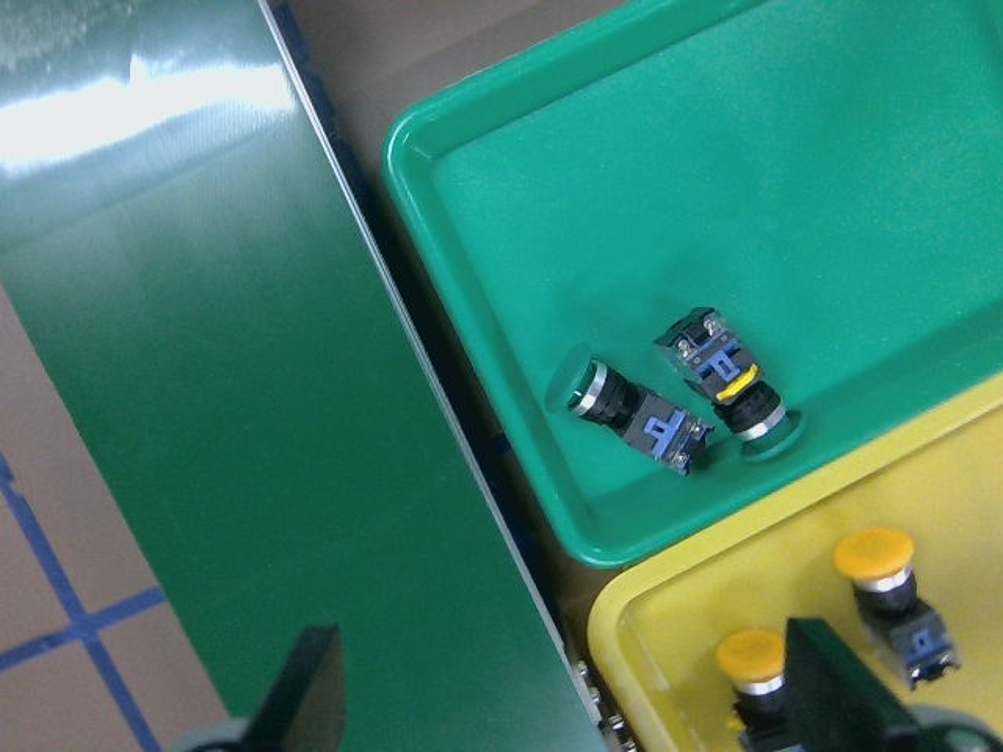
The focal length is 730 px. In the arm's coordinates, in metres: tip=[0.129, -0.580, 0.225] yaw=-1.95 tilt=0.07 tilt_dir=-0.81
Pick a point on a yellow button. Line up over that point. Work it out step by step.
Yellow button: pixel (875, 552)
Where the gripper would land: (518, 470)
Offset right in the picture ≈ 0.182 m
Offset up in the picture ≈ -0.046 m
Picture right, in the arm's axes = (cos(yaw), sin(yaw)) = (cos(-1.95), sin(-1.95)) = (-0.370, -0.929)
Picture up, in the arm's axes = (-sin(yaw), cos(yaw)) = (0.929, -0.370)
Move = offset right * picture right + offset up * picture up = 0.182 * (-0.370, -0.929) + (-0.046) * (0.929, -0.370) = (-0.110, -0.152) m
New position = tip + move = (0.129, -0.580) + (-0.110, -0.152) = (0.019, -0.732) m
Distance to move = sqrt((-0.110)^2 + (-0.152)^2) = 0.188 m
Lined up already (within 0.02 m)? 0.188 >= 0.02, so no
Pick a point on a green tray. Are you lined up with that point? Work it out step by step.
Green tray: pixel (785, 165)
Where the gripper would land: (518, 470)
Offset right in the picture ≈ 0.140 m
Offset up in the picture ≈ 0.153 m
Picture right, in the arm's axes = (cos(yaw), sin(yaw)) = (cos(-1.95), sin(-1.95)) = (-0.370, -0.929)
Picture up, in the arm's axes = (-sin(yaw), cos(yaw)) = (0.929, -0.370)
Move = offset right * picture right + offset up * picture up = 0.140 * (-0.370, -0.929) + 0.153 * (0.929, -0.370) = (0.090, -0.187) m
New position = tip + move = (0.129, -0.580) + (0.090, -0.187) = (0.219, -0.767) m
Distance to move = sqrt(0.090^2 + (-0.187)^2) = 0.208 m
Lined up (within 0.02 m)? 0.208 >= 0.02, so no
